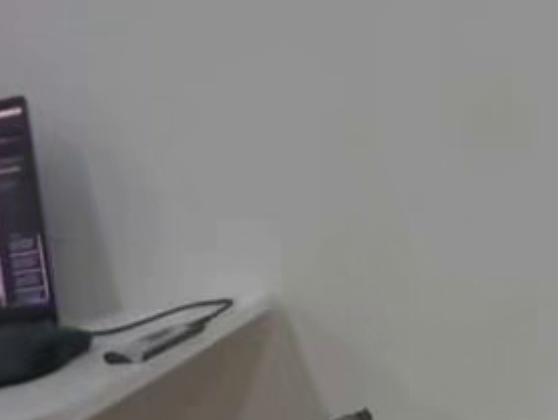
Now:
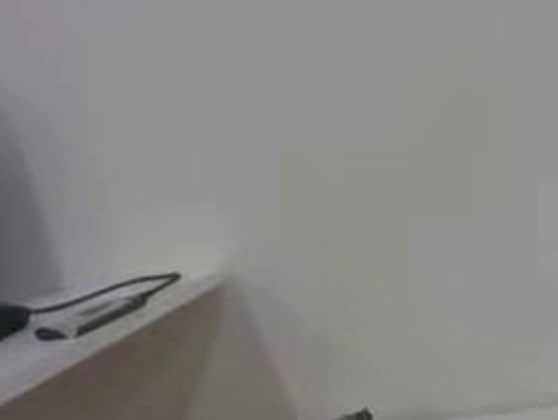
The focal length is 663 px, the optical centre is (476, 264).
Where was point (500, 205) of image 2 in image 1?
[540, 240]
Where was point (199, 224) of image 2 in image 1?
[251, 251]
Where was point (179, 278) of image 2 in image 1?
[232, 304]
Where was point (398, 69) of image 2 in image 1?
[444, 108]
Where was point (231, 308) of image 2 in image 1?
[277, 332]
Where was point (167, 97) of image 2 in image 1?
[225, 131]
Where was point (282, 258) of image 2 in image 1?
[328, 286]
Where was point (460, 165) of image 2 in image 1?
[502, 201]
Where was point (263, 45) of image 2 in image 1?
[317, 83]
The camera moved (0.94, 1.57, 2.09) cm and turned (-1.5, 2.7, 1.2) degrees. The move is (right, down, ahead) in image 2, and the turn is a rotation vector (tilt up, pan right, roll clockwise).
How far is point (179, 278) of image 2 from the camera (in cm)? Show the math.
In image 1: (232, 304)
Lens distortion: small
With the camera's turn undone = (232, 304) rotated by (1.5, -2.7, -1.2) degrees = (197, 293)
Parallax in x = 197 − 179 = 18 px
Pixels from centre = 197 − 476 = -279 px
Depth = (focal length × move right − pixels from centre × move ahead) ÷ parallax = (663 × 0.94 − (-279) × 2.09) ÷ 18 = (623.22 − (-583.11)) ÷ 18 = 1206.33 ÷ 18 = 67.0 cm
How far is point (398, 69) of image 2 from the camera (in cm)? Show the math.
In image 1: (444, 108)
Lens distortion: small
With the camera's turn undone = (444, 108) rotated by (1.5, -2.7, -1.2) degrees = (409, 90)
Parallax in y = 90 − 69 = 21 px
Pixels from centre = 90 − 264 = -174 px
Depth = (focal length × move down − pixels from centre × move ahead) ÷ parallax = (663 × 1.57 − (-174) × 2.09) ÷ 21 = (1040.91 − (-363.66)) ÷ 21 = 1404.57 ÷ 21 = 66.9 cm
